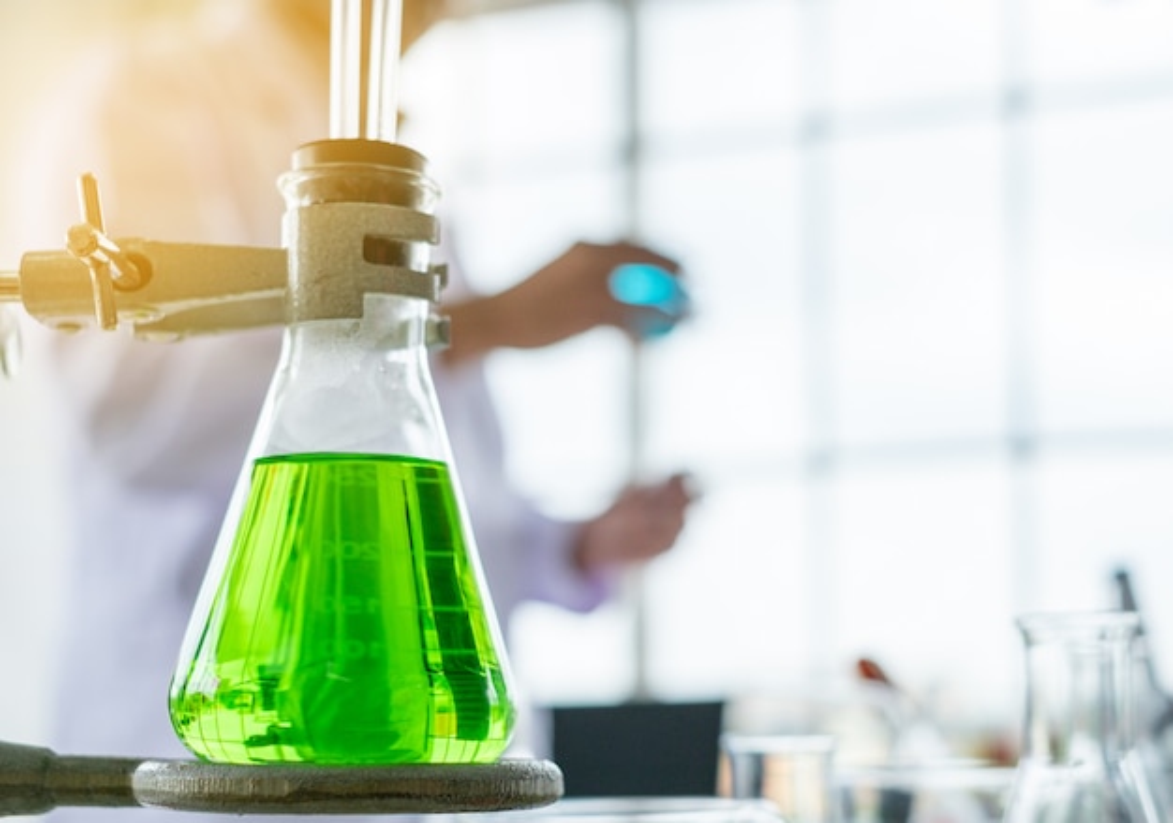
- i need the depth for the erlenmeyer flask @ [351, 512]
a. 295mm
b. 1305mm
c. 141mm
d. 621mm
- d
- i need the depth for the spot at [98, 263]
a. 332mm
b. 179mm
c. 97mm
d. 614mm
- d
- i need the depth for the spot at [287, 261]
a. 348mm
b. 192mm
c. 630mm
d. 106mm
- c
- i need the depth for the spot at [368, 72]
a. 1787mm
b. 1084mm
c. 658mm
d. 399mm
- c
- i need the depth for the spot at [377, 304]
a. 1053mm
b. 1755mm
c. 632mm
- c
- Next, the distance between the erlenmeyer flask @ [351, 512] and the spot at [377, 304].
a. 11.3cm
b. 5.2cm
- b
